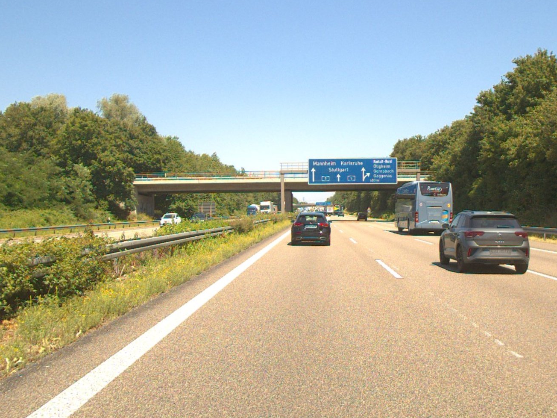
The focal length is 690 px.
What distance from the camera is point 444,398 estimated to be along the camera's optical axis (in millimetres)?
5609

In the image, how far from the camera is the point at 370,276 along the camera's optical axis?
16.4 metres

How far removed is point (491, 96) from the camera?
75.8 metres

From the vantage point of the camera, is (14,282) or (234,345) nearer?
(234,345)

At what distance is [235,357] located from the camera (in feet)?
24.0

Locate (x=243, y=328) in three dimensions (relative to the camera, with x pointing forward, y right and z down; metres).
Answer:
(9.06, -0.45, 1.49)

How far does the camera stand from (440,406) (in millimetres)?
5414

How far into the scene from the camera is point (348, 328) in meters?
9.09

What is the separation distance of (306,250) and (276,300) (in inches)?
595

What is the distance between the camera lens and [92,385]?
20.5 feet

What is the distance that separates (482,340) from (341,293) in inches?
199

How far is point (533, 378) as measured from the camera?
632cm

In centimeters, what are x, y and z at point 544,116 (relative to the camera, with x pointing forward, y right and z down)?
(5272, 2086, -689)

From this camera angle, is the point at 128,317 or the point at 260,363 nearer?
the point at 260,363

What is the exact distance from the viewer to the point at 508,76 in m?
66.9

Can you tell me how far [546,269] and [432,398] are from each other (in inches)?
559

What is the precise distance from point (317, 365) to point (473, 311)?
4.58 metres

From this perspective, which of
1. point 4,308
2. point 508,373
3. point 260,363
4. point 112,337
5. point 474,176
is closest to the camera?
point 508,373

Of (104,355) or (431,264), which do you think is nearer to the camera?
(104,355)

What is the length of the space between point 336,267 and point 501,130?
47003 millimetres

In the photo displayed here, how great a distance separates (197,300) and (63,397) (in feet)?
20.2

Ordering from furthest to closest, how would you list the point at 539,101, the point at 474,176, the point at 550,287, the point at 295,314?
the point at 474,176, the point at 539,101, the point at 550,287, the point at 295,314

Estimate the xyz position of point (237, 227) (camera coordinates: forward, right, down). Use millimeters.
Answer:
(37165, -2170, 944)
